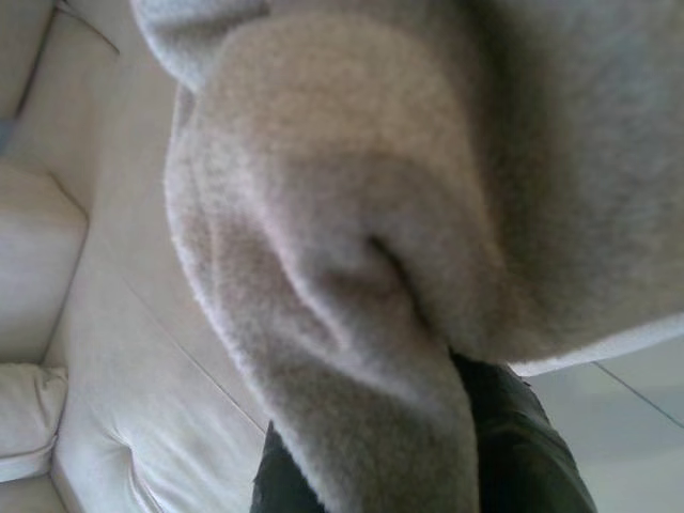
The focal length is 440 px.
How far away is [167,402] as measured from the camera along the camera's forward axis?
24.63 inches

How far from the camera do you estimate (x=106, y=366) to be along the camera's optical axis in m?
0.711

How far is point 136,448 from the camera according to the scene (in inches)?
26.37

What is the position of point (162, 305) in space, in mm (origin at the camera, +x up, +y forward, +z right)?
(-70, 628, -264)

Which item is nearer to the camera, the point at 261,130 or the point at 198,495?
the point at 261,130

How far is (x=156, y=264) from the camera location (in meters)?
0.639

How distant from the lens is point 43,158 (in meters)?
0.869

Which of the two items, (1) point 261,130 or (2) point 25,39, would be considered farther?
(2) point 25,39

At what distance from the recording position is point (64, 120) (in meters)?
0.838

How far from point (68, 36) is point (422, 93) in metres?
1.024

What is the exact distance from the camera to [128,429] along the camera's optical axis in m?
0.678

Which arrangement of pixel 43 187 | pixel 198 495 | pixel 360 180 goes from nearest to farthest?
1. pixel 360 180
2. pixel 198 495
3. pixel 43 187

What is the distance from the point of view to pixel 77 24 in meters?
0.820

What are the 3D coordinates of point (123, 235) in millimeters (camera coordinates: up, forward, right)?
(34, 697, -357)

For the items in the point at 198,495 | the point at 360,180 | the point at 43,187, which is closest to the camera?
the point at 360,180

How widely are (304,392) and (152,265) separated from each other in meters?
0.653

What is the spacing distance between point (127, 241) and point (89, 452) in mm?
380

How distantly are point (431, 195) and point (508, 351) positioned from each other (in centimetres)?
2.4

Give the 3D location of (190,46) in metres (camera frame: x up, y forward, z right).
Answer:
(0.033, 0.068, -0.024)

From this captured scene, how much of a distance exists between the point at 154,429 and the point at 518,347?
70.2 cm

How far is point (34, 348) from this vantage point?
803 millimetres

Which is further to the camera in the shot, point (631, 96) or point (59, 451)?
point (59, 451)

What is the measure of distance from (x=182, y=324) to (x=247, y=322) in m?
0.593
